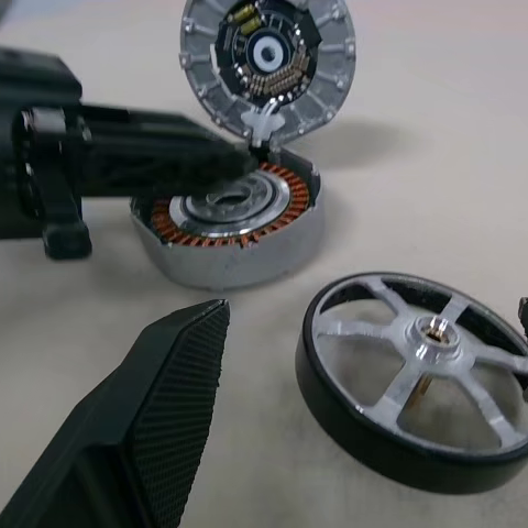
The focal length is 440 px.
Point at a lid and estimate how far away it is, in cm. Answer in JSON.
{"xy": [268, 65], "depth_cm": 23.3}
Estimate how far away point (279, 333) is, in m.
0.182
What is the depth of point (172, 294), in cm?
20.2
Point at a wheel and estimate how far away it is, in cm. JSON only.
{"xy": [444, 338], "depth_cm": 14.6}
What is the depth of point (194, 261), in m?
0.191
